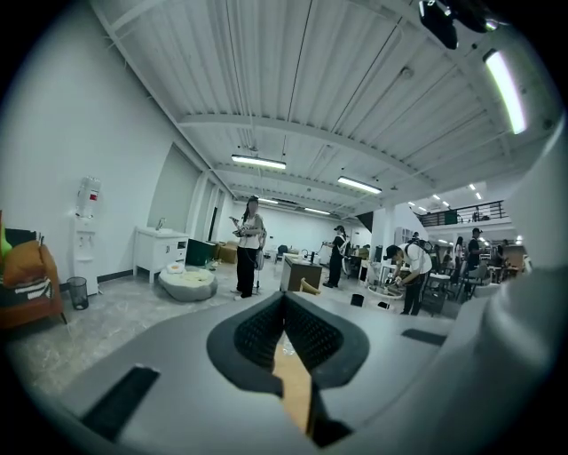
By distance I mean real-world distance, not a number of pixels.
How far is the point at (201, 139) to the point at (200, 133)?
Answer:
Around 22.5cm, point to point.
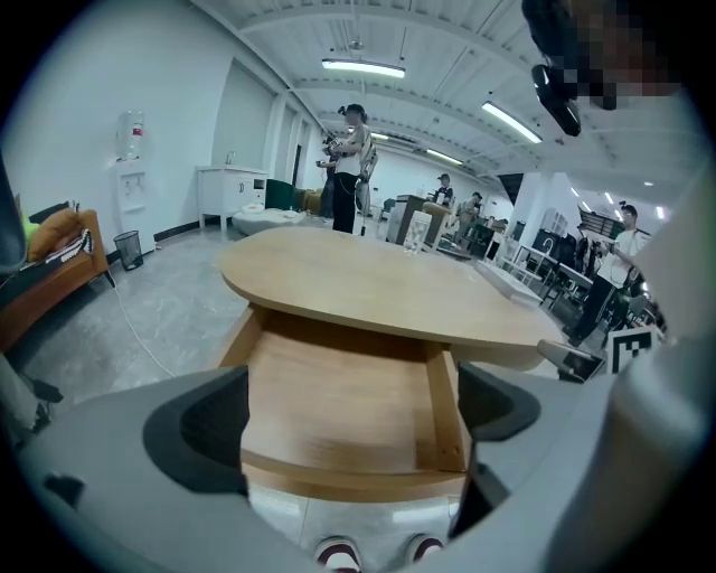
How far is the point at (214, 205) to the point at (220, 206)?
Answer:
Around 11.2cm, point to point.
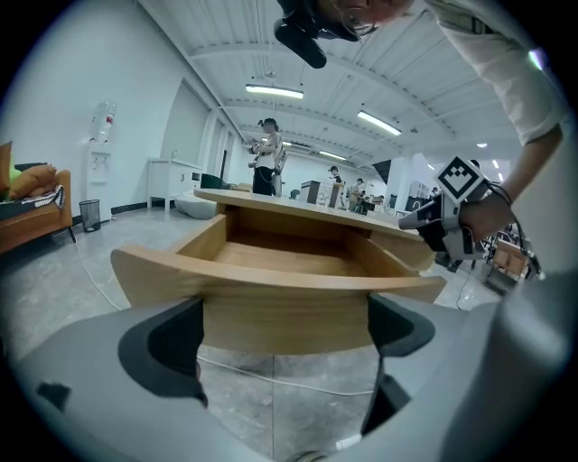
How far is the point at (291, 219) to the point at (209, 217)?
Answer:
Around 167.3cm, point to point.
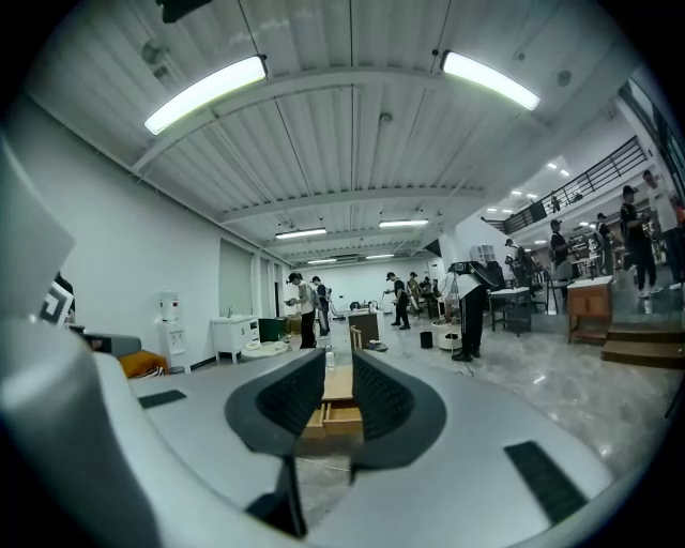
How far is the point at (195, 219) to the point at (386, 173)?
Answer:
Around 345.2cm, point to point.
